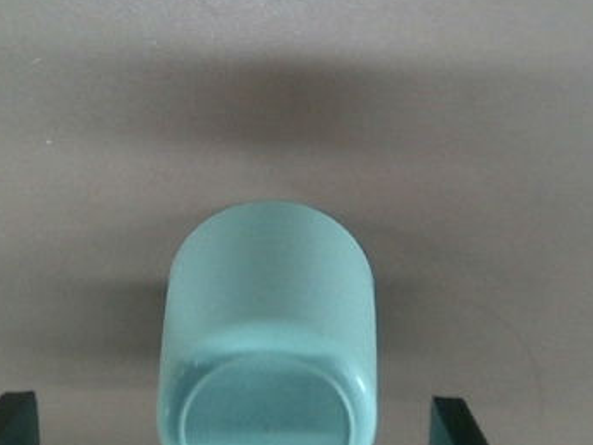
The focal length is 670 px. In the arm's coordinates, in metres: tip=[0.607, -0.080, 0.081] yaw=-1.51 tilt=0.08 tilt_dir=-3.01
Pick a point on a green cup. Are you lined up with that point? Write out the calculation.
Green cup: pixel (270, 356)
Where the gripper would land: (241, 407)
Gap right in the picture ≈ 0.008 m
Gap up in the picture ≈ 0.014 m
Picture right, in the arm's axes = (cos(yaw), sin(yaw)) = (cos(-1.51), sin(-1.51)) = (0.061, -0.998)
Picture up, in the arm's axes = (-sin(yaw), cos(yaw)) = (0.998, 0.061)
Move = gap right × picture right + gap up × picture up = 0.008 × (0.061, -0.998) + 0.014 × (0.998, 0.061) = (0.014, -0.007) m
Target = tip + move = (0.607, -0.080) + (0.014, -0.007) = (0.621, -0.087) m
Distance to move = √(0.014² + (-0.007)²) = 0.016 m
Lined up (within 0.02 m)? 0.016 < 0.02, so yes
